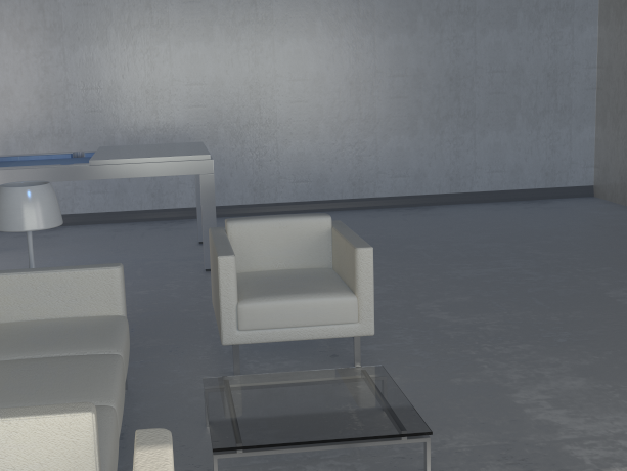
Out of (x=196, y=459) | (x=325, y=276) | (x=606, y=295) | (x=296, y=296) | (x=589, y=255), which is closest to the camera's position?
(x=196, y=459)

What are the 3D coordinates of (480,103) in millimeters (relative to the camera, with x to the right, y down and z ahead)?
(1657, -1313, 9190)

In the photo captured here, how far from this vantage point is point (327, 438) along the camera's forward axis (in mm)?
3160

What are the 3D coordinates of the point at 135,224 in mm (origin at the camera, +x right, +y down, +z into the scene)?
(-1721, -104, 8674)

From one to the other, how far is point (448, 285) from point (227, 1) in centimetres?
400

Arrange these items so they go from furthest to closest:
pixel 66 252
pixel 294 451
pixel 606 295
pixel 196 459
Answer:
pixel 66 252
pixel 606 295
pixel 196 459
pixel 294 451

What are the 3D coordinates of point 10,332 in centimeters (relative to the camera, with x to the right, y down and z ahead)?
(-131, 42, 384)

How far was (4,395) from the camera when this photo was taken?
10.1ft

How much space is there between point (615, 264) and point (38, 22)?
5.49 meters

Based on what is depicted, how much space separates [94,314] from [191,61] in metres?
4.96

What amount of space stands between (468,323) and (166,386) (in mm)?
1833

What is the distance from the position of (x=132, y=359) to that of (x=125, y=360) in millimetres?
1007

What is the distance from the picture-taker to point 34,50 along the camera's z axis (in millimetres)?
8379

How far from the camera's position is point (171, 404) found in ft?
13.2

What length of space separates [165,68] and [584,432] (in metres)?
6.03

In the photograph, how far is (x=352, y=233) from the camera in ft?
15.5

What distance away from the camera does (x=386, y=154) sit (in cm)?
912

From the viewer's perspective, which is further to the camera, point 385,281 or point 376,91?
point 376,91

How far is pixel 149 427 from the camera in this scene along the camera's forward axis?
3.76 m

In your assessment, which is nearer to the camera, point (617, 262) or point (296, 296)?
point (296, 296)

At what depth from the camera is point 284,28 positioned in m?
8.73

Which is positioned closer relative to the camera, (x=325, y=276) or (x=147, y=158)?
(x=325, y=276)

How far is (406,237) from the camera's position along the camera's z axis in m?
7.69
